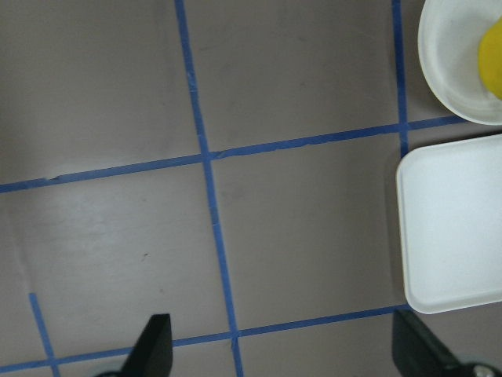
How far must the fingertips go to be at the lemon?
Approximately 387 millimetres.
